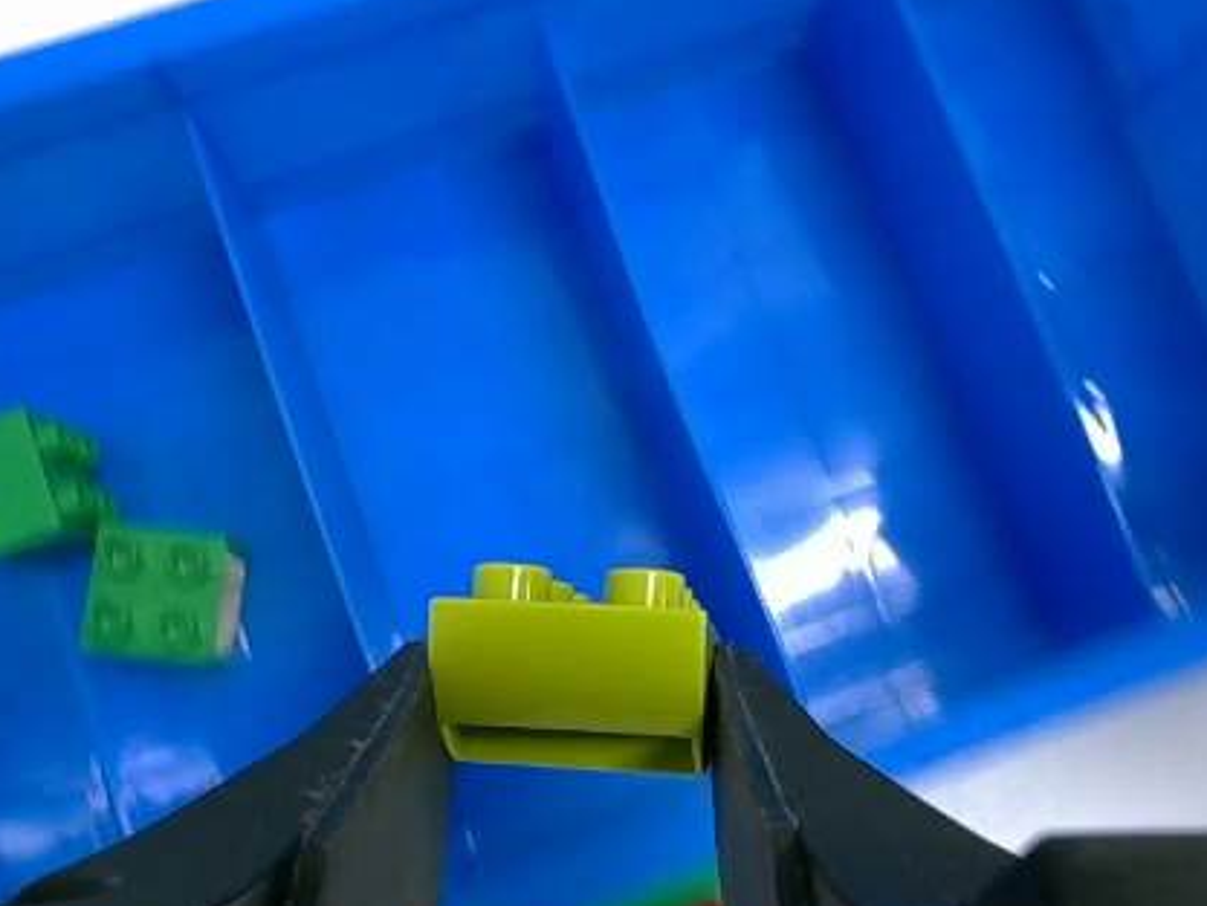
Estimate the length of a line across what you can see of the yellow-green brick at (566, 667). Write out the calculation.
Physical span: about 3.2 cm
Opposite edges: (428, 661), (709, 674)
Span in the image = sqrt((709 - 428)^2 + (674 - 661)^2) = 281 px
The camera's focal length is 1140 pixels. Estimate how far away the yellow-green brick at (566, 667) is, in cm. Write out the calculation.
Depth = focal length * physical span / span in the image = 1140 * 3.2 / 281 = 13.0 cm
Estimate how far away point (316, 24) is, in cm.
23.6
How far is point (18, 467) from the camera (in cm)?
26.1
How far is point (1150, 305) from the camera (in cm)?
31.7
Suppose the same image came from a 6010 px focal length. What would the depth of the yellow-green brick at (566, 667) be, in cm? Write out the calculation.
Depth = focal length * physical span / span in the image = 6010 * 3.2 / 281 = 68.4 cm
